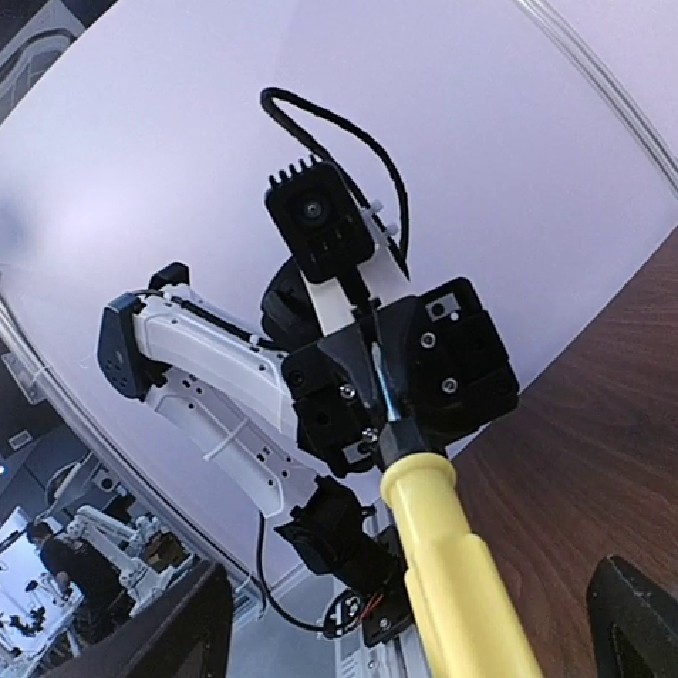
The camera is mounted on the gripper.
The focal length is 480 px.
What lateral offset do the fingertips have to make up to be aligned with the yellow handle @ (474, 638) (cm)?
1.0 cm to the right
